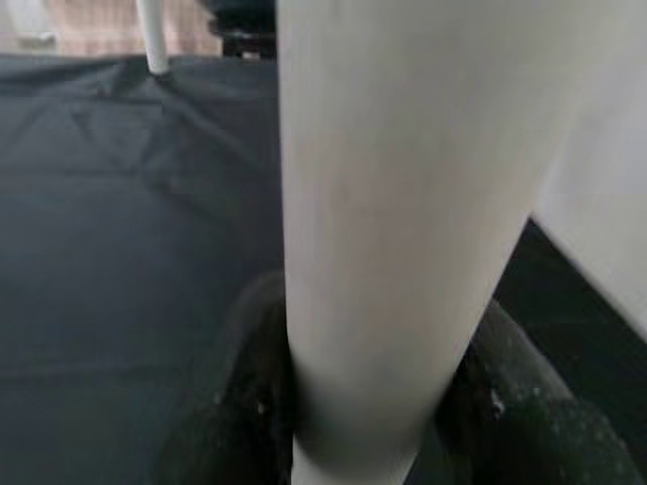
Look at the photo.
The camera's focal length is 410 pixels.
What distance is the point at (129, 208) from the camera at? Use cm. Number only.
33.4

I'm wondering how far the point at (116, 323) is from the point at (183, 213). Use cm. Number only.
11.4

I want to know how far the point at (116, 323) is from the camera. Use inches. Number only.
9.7

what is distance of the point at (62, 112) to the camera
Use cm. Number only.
45.3

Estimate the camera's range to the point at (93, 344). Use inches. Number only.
9.3

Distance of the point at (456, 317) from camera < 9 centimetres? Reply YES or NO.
YES

